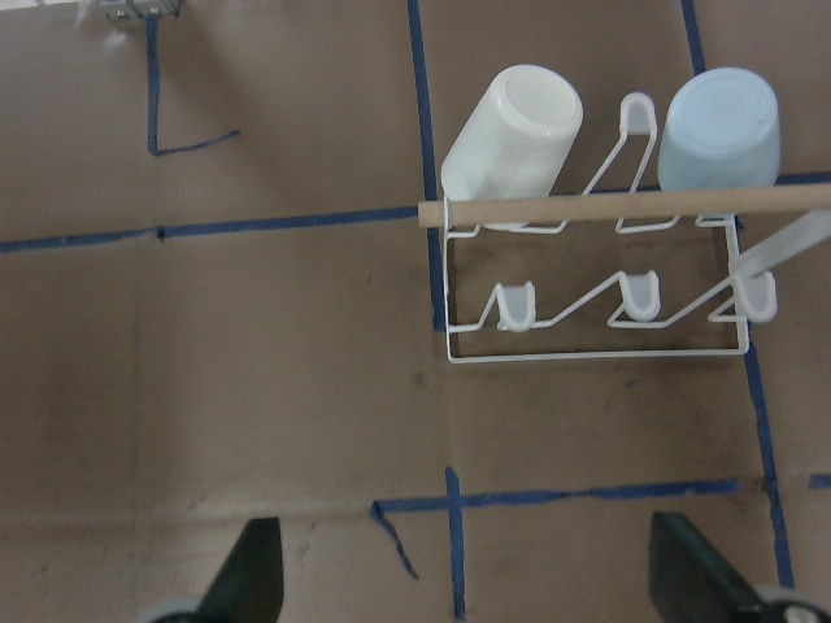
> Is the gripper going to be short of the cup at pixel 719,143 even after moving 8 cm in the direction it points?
Yep.
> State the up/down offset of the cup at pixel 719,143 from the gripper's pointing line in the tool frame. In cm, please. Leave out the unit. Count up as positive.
+13.8
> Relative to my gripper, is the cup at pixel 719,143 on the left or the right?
right
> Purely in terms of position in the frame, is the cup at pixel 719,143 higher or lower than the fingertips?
Higher.
